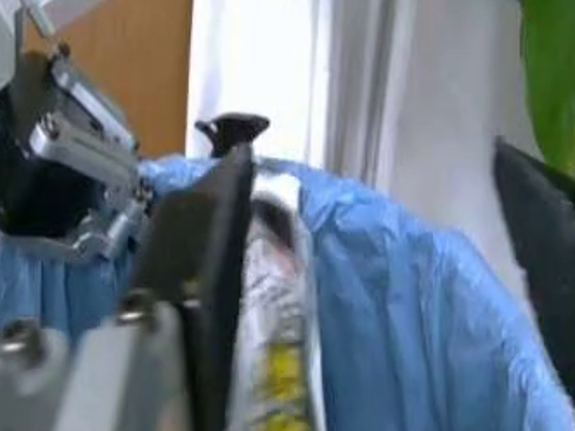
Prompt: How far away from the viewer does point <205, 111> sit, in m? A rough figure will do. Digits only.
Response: 0.73

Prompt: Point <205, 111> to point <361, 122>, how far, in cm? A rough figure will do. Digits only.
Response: 21

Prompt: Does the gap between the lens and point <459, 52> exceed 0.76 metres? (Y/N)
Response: N.

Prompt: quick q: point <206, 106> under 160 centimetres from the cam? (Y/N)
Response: Y.

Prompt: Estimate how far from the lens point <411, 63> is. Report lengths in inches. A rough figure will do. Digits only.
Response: 16

